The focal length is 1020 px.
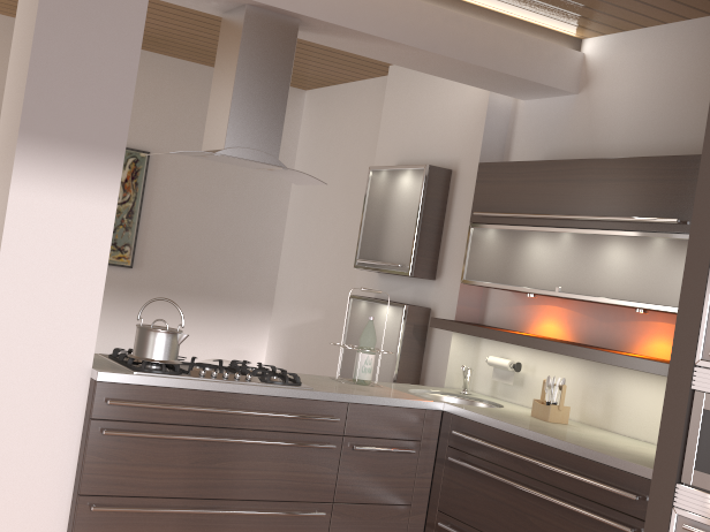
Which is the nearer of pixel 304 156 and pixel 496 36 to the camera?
pixel 496 36

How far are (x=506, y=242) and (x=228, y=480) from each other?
5.55 feet

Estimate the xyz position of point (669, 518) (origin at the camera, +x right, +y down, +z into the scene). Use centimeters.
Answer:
(103, 83, 337)

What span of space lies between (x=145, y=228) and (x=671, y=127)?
3778 millimetres

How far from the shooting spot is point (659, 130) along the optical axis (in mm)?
4462

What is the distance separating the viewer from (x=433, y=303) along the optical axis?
5468 mm

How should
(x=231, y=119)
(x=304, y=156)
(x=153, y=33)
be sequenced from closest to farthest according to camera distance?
(x=231, y=119)
(x=153, y=33)
(x=304, y=156)

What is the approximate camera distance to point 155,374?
12.9 feet

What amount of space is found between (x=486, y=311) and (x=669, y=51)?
1584 millimetres

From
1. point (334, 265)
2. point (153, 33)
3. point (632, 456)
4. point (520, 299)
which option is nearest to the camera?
point (632, 456)

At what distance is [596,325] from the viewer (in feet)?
15.2

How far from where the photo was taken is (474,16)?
4.65m

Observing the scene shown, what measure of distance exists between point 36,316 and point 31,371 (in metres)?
0.21

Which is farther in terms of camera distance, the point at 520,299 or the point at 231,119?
the point at 520,299

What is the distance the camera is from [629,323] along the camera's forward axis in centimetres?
446

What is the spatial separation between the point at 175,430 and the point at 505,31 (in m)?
2.33

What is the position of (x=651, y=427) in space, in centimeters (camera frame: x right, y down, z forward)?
(123, 67, 427)

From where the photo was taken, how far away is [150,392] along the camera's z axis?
3886mm

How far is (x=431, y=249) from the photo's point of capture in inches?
215

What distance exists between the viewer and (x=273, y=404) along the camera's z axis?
416cm

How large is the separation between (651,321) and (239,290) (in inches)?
143

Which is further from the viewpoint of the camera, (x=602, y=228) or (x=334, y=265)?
(x=334, y=265)

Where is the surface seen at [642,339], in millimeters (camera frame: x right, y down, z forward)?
(1219, 311, 4378)
